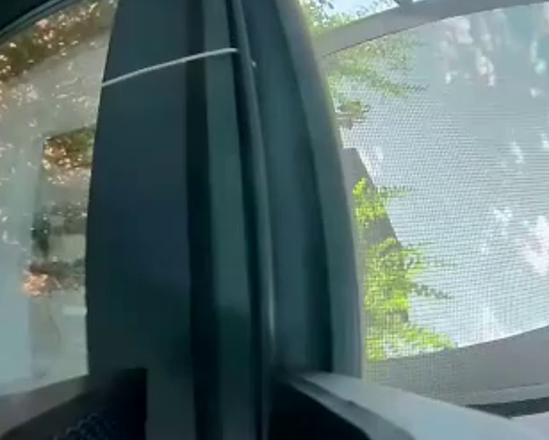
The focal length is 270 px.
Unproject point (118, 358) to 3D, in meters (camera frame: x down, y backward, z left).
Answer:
(0.071, -0.110, 0.076)

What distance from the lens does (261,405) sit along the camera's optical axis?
0.363ft

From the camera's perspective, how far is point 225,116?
12.5 centimetres

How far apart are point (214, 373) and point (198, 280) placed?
4.1 cm

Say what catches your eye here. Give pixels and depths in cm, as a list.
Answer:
- bar (189, 232): 12.0 cm

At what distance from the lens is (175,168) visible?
0.417ft

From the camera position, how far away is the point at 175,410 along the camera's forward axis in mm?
104

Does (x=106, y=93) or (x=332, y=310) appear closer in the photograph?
(x=332, y=310)

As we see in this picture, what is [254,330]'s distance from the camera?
10.6 cm

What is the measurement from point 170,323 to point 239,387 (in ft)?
0.139

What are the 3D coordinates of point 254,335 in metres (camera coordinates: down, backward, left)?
(0.047, -0.105, 0.007)

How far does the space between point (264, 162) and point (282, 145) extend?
0.042ft

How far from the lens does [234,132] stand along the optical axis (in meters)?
0.123

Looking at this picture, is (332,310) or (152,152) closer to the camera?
(332,310)

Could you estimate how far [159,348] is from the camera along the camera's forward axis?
109mm

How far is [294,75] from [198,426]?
177mm

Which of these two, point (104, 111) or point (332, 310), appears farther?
point (104, 111)

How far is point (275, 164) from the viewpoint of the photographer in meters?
0.124
